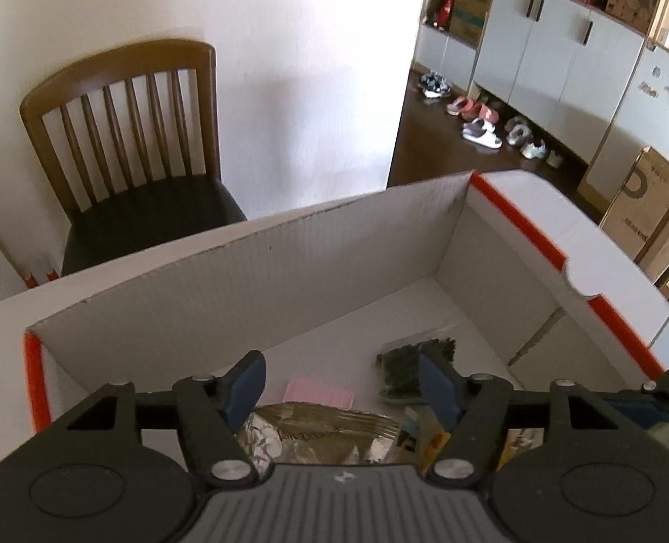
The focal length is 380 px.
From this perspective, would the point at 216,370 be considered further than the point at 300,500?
Yes

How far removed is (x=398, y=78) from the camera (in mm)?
1041

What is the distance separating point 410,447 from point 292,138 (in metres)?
0.989

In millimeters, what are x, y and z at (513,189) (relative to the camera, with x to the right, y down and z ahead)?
(216, -98, 414)

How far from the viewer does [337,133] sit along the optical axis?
1110 mm

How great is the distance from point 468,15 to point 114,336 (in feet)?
8.689

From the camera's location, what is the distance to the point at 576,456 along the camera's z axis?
55mm

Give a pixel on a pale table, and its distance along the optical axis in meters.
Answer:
(538,193), 0.416 meters

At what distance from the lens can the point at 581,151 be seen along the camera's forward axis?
1676 millimetres

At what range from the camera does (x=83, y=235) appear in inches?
29.25

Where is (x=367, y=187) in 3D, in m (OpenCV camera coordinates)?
(0.117, -0.305, 1.352)

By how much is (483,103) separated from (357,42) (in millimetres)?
1685

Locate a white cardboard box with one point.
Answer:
(256, 255)

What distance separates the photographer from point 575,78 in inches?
59.57

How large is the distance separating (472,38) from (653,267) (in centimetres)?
207.1

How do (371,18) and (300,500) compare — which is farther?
(371,18)

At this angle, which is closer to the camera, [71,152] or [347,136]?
[71,152]

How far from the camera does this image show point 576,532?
0.037 metres

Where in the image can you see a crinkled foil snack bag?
(317,432)

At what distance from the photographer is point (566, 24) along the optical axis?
1.395 metres

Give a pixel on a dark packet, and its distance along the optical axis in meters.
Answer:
(409, 363), 0.231 meters
